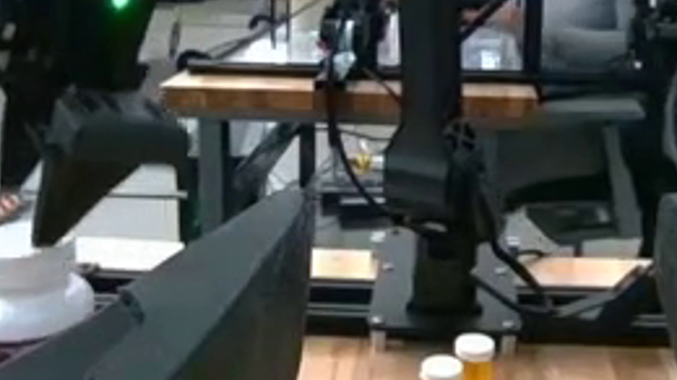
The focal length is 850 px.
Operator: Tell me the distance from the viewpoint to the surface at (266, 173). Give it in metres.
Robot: approx. 2.170 m
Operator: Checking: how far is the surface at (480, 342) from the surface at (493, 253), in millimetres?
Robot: approx. 171 mm
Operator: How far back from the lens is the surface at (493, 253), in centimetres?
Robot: approx. 74.8 cm
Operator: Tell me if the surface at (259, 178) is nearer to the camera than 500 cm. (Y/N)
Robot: Y
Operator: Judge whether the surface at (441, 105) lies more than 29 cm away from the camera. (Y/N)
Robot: Y
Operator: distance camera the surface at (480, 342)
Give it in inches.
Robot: approx. 23.2 in
